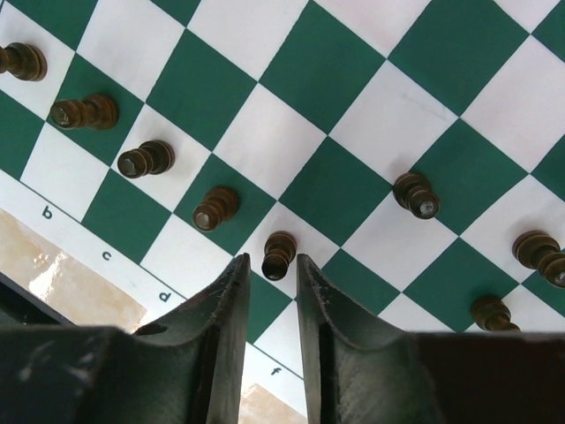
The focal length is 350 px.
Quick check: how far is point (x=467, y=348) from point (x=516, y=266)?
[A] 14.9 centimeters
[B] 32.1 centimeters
[A] 14.9 centimeters
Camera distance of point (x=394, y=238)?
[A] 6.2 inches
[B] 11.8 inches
[A] 6.2 inches
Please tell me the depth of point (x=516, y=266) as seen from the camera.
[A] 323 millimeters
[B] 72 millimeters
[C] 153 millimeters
[C] 153 millimeters
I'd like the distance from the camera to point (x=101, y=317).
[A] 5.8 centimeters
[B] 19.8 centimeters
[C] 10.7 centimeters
[B] 19.8 centimeters
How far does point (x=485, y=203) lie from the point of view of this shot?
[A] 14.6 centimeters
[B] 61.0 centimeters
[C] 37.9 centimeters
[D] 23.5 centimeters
[A] 14.6 centimeters
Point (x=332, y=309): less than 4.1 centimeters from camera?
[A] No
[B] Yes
[A] No
